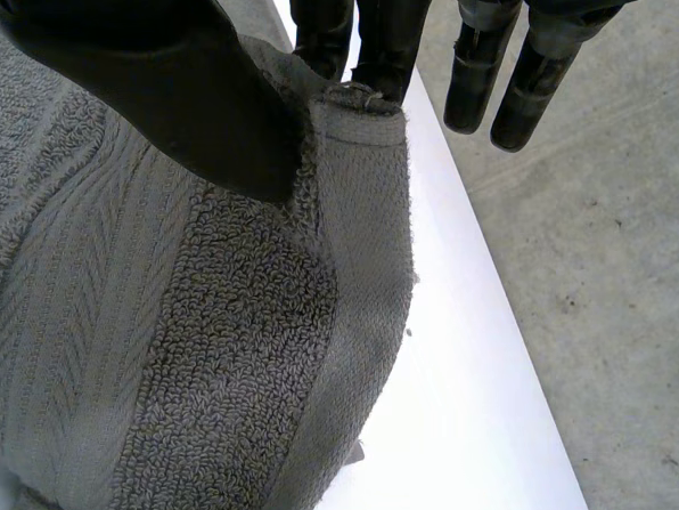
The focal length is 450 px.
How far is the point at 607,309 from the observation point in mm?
573

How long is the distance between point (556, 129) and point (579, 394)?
0.361 metres

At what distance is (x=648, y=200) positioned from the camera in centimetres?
55.7

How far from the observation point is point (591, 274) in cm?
58.8

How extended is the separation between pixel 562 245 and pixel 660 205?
0.120 m

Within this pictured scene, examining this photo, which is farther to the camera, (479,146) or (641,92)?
(479,146)

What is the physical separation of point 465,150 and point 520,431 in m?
0.426

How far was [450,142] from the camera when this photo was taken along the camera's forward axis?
73.5cm

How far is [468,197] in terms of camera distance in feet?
2.312

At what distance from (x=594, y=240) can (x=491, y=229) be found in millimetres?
138

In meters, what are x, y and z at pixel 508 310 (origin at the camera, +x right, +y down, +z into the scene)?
(0.237, 0.078, 0.633)

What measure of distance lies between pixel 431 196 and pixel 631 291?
10.82 inches

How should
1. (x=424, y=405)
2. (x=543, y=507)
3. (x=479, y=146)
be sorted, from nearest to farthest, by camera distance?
(x=424, y=405)
(x=543, y=507)
(x=479, y=146)

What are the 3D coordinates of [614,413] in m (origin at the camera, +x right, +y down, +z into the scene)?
(0.340, 0.196, 0.557)

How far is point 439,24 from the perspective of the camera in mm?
771

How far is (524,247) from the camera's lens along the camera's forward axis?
64.5 centimetres

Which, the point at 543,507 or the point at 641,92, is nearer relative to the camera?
the point at 543,507

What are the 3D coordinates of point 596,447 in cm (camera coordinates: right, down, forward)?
(32.2, 24.1, 56.5)

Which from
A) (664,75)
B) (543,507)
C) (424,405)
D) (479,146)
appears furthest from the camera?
(479,146)

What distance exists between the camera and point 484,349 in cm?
50.4

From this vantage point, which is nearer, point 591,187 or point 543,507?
point 543,507

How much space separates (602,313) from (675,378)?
102 millimetres

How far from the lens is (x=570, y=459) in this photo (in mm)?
581
